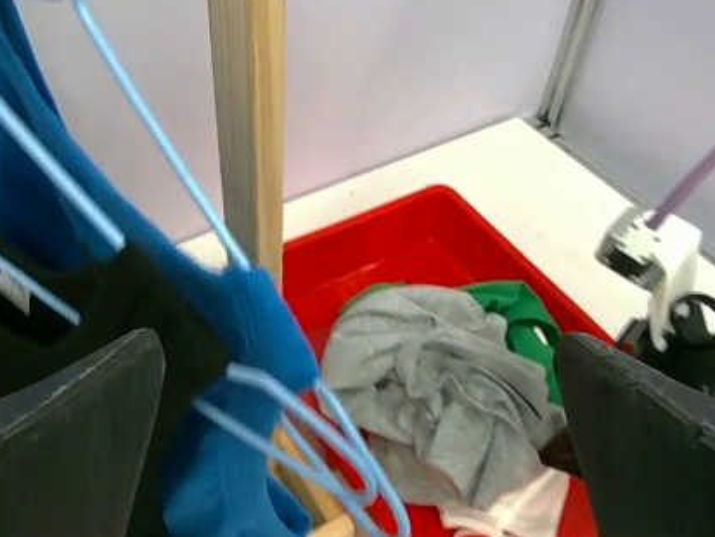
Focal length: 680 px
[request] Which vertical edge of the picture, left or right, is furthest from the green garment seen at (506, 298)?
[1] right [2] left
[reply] [2]
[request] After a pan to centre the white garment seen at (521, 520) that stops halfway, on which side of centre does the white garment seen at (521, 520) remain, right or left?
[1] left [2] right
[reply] [2]
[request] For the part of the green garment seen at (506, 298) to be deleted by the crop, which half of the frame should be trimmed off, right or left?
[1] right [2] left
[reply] [1]
